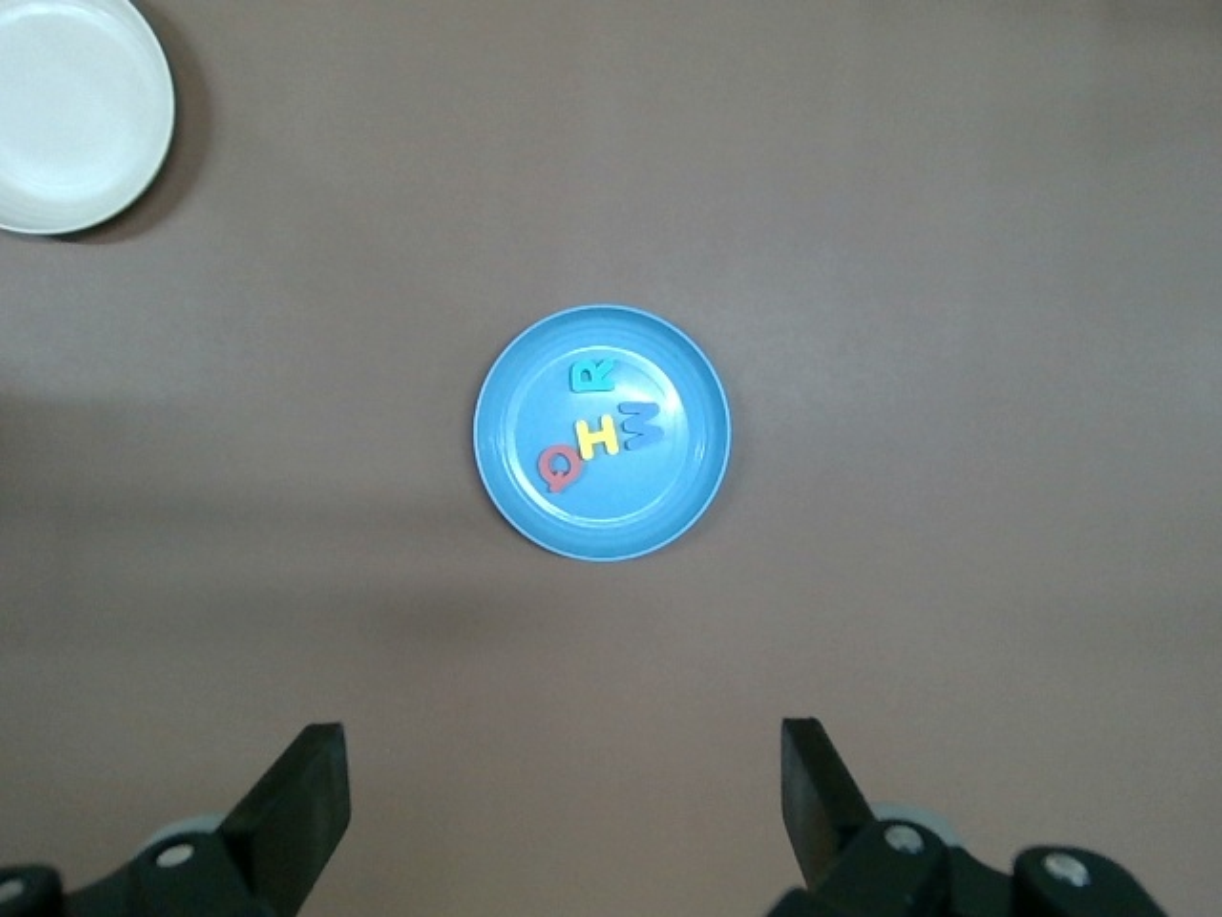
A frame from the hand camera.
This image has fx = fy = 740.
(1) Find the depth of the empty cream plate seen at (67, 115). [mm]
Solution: The camera is 560 millimetres from the empty cream plate seen at (67, 115).
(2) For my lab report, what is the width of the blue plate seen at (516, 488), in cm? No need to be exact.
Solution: My estimate is 20 centimetres.
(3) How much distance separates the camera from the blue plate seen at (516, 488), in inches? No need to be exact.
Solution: Estimated at 23 inches.
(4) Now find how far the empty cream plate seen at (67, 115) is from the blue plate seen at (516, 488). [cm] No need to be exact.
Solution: Approximately 45 centimetres.
